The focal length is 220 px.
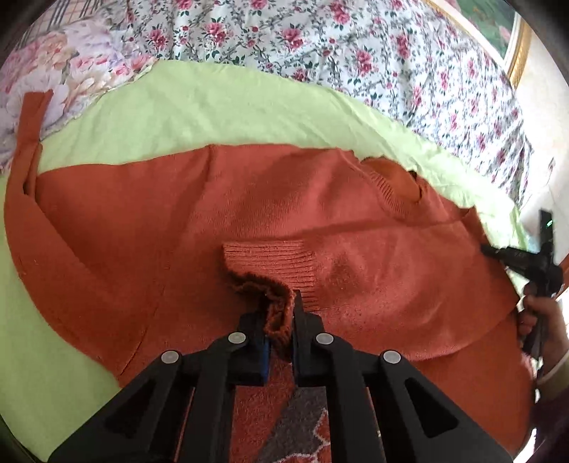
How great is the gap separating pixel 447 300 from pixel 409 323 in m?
0.074

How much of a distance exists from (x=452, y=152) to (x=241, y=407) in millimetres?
645

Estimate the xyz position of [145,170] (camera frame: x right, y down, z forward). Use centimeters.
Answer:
(-11.9, -6.2, 16.3)

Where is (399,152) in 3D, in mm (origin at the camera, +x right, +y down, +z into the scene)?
(213, -155, 328)

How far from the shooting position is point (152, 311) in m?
0.095

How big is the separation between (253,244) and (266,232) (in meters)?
0.015

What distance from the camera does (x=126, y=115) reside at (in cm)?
20.4

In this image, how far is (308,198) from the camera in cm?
17.7

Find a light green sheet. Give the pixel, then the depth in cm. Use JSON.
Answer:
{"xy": [213, 107], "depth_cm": 24.9}

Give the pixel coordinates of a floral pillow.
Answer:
(71,68)

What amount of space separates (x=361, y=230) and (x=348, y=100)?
306 mm

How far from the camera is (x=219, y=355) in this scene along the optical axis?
66 millimetres

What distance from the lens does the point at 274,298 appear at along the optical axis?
114mm

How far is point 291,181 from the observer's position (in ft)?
0.599

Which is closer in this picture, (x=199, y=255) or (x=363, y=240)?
(x=199, y=255)

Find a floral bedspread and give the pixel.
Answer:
[356,46]

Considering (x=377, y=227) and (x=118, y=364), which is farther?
(x=377, y=227)

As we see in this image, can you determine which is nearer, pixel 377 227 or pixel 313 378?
pixel 313 378

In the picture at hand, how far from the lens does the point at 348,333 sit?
0.410ft

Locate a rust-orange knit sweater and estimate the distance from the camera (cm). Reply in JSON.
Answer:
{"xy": [178, 214], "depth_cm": 13.7}

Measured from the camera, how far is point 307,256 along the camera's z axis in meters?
0.145

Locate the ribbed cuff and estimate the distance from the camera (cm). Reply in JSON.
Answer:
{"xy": [274, 264], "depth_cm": 13.4}

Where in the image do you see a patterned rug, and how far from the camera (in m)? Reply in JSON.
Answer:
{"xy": [299, 424], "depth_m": 0.084}
